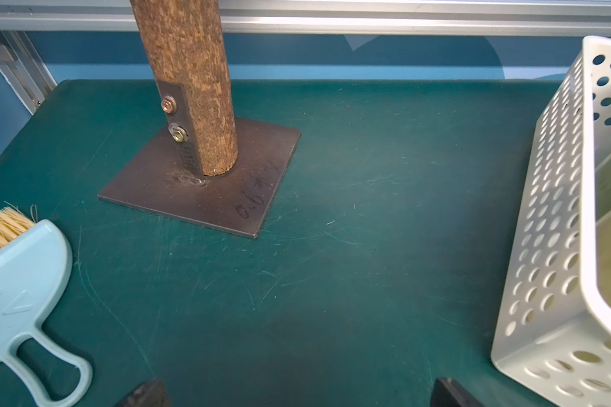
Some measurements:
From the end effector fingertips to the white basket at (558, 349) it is 122 millimetres.
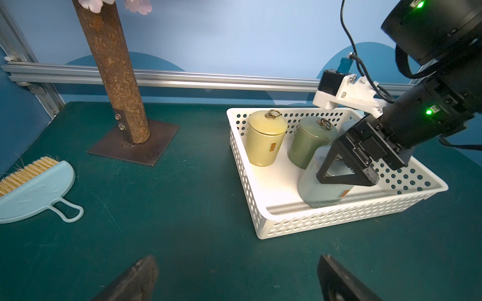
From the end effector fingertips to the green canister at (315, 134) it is 289 millimetres.
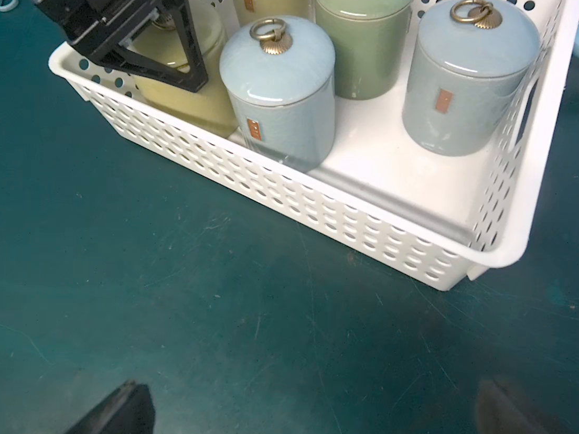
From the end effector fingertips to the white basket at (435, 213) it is 219 millimetres.
